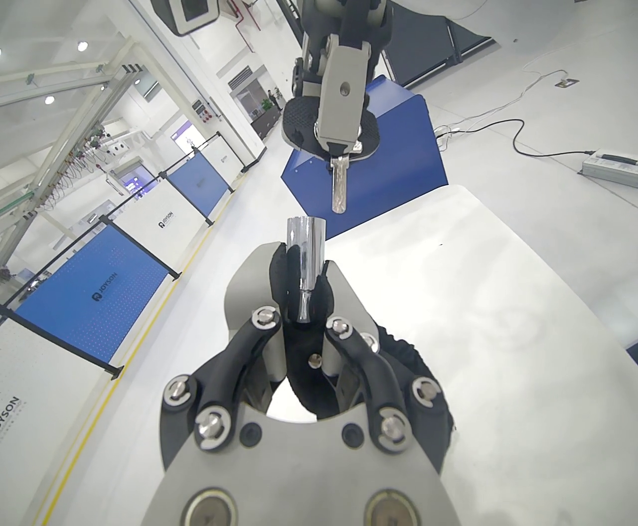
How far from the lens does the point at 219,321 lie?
77.22 inches

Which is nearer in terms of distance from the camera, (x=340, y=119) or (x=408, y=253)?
(x=340, y=119)

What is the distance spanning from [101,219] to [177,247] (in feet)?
3.407

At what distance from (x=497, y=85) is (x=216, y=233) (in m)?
3.949

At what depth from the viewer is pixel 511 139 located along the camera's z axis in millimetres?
1471

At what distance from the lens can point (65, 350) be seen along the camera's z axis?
84.42 inches

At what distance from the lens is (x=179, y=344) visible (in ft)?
6.796

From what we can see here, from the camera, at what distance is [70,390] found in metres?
2.092

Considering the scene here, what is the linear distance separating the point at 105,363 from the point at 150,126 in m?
5.433

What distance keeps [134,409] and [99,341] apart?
1035 mm

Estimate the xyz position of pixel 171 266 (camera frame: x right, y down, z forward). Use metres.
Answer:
(-2.021, -0.007, 3.557)

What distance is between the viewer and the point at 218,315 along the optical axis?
6.696 ft

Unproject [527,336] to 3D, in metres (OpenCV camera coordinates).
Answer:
(0.288, 0.090, 0.292)

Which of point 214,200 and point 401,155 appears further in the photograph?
point 214,200

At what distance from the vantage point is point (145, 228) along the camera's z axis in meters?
3.362

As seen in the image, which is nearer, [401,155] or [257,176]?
[401,155]

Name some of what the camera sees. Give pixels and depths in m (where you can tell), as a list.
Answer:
- key [339, 184]
- lock [304, 259]: 0.111 m

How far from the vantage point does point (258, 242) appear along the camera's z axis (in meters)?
2.603
